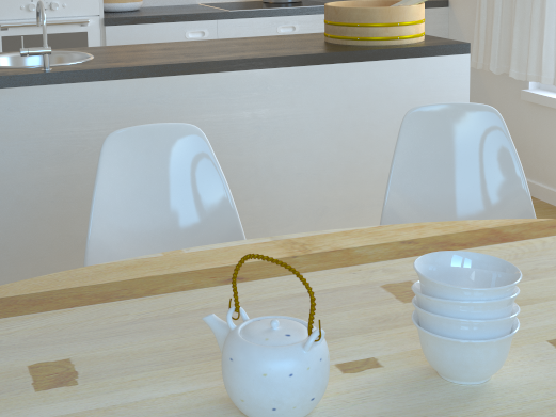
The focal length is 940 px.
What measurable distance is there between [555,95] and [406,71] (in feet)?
5.14

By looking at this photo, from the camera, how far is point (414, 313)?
1.43 m

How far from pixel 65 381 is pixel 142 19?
3563mm

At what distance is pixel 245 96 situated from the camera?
10.3 feet

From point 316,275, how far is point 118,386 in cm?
53

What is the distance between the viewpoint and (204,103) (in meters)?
3.09

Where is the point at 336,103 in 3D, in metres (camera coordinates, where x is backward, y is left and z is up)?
(-3.27, -0.20, 0.36)

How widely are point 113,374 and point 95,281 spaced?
1.29 ft

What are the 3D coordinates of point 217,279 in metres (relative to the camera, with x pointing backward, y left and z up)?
(-1.79, 0.11, -0.13)

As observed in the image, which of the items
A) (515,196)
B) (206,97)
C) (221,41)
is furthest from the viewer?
(221,41)

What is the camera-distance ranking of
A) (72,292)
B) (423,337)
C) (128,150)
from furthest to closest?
1. (128,150)
2. (72,292)
3. (423,337)

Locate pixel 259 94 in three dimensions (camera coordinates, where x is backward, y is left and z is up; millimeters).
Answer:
(-3152, 60, 382)

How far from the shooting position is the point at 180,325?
159 centimetres

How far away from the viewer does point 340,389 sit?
4.54 feet

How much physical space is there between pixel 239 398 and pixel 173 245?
111 cm

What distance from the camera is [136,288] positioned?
5.75ft

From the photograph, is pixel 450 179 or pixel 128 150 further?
pixel 450 179

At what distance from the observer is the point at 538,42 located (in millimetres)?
4507

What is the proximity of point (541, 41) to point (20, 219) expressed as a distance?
8.80ft

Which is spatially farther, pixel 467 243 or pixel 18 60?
pixel 18 60

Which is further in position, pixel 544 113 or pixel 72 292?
pixel 544 113

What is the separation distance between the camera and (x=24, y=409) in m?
1.33

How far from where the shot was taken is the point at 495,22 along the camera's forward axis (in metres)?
4.79
